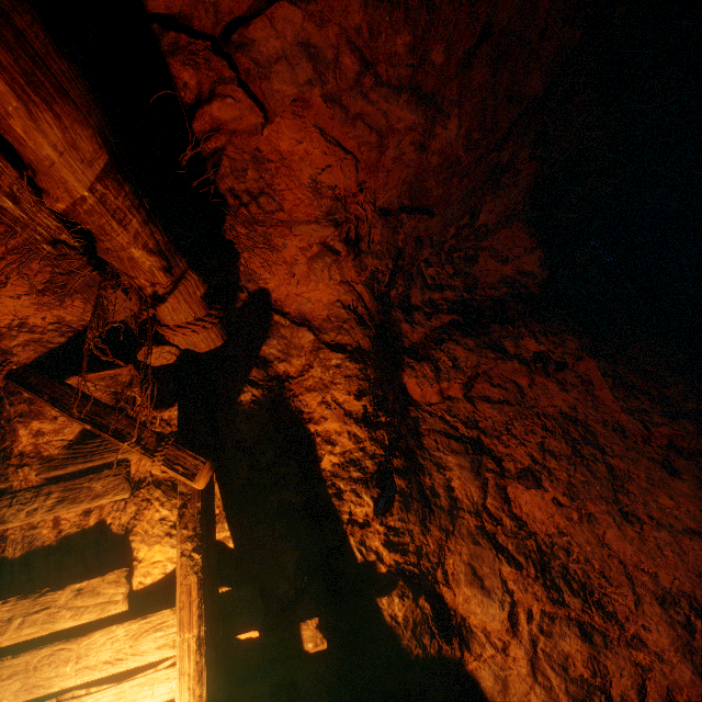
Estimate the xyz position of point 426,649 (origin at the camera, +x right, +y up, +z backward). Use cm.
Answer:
(52, -206, -242)

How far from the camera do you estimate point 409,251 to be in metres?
3.38

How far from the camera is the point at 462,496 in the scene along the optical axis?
287 centimetres

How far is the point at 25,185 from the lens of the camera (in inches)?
70.3

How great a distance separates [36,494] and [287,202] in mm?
2838

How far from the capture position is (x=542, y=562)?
8.79ft

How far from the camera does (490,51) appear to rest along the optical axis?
2309 millimetres

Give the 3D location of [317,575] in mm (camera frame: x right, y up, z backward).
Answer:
(-241, -1618, -2531)

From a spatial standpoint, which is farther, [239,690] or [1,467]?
[1,467]

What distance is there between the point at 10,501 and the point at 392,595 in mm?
2848

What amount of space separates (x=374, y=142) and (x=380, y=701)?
3.78m

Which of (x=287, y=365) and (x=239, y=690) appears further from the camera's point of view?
(x=287, y=365)

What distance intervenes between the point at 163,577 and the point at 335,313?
2287 mm

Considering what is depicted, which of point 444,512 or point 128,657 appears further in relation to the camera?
point 444,512

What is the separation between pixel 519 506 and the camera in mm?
2824

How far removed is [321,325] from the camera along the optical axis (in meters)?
3.01

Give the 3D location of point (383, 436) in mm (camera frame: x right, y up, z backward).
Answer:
(268, -704, -2908)

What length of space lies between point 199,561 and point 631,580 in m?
3.02

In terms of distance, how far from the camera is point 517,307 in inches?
137

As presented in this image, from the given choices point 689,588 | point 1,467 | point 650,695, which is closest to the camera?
point 650,695

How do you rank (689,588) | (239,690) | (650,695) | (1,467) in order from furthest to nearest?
(1,467) > (689,588) > (650,695) > (239,690)

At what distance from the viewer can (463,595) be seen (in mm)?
2605

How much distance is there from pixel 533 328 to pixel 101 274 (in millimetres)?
3654
